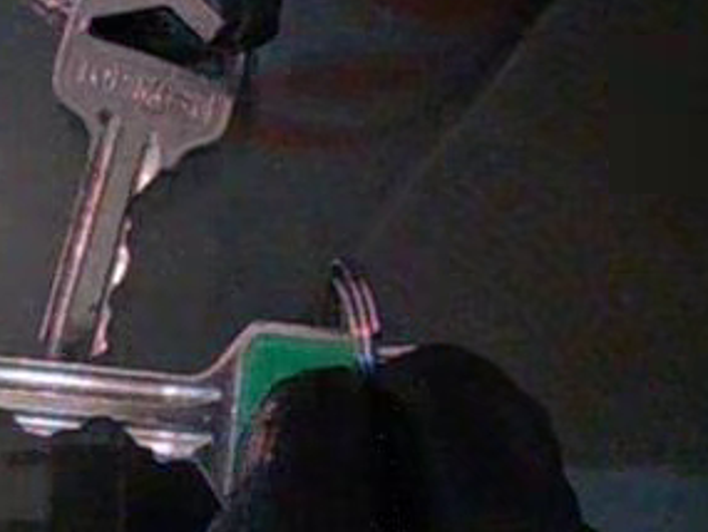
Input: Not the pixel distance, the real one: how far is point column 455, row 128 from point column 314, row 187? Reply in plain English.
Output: Close to 2.0 centimeters.
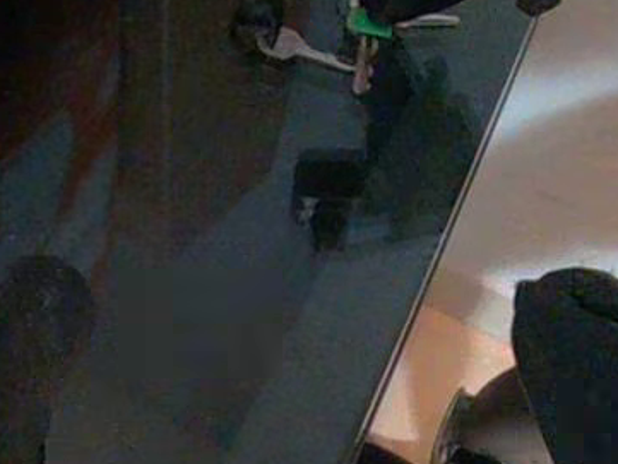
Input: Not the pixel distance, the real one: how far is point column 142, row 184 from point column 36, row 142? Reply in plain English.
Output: Close to 4.8 centimeters.
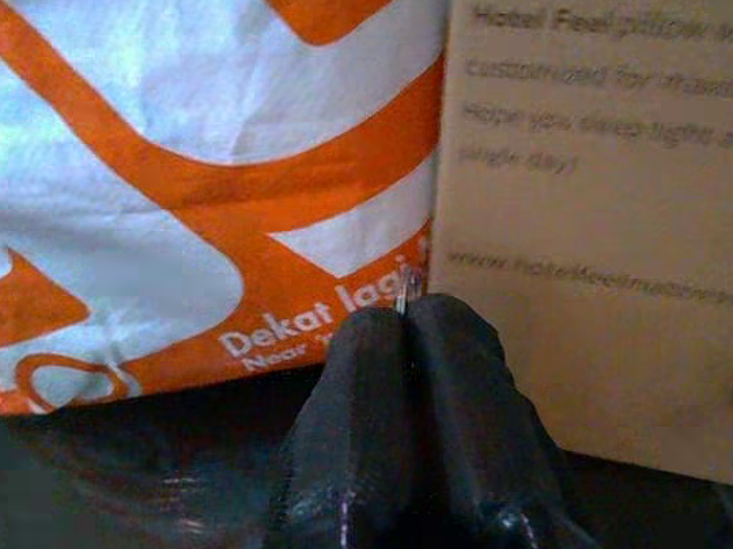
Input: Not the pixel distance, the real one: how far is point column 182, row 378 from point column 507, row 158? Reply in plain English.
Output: Close to 19.3 centimeters.
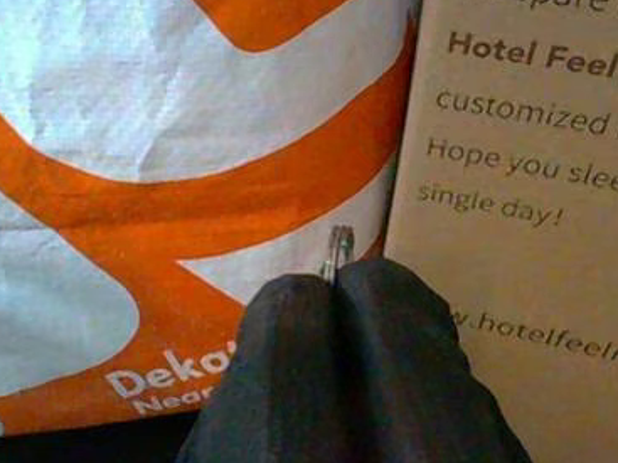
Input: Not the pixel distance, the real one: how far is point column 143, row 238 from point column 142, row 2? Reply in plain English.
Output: Close to 7.9 centimeters.
